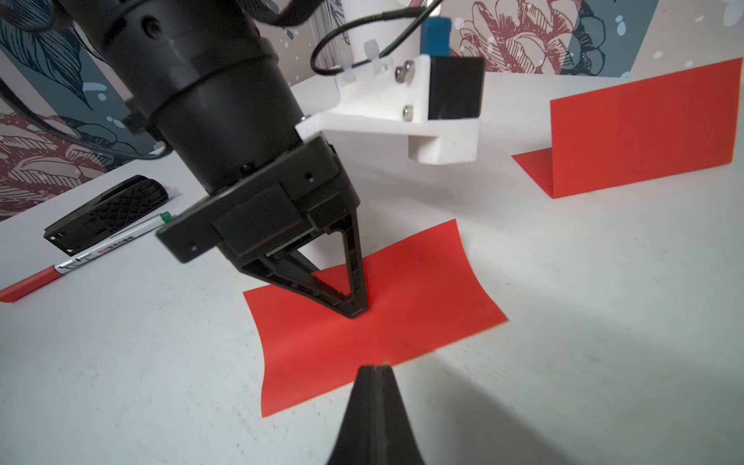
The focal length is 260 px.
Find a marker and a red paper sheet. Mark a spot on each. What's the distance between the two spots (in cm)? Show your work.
Marker: at (135, 231), depth ≈ 27.4 cm
Red paper sheet: at (652, 128), depth ≈ 20.4 cm
Offset in the image plane ≈ 47.5 cm
Depth offset = 27.4 − 20.4 = 7.0 cm
Total distance = √(offset in the image plane² + depth offset²) = √(47.5² + 7.0²) = 48.0 cm
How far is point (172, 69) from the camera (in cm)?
8.4
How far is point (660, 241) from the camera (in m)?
0.177
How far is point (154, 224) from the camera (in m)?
0.282
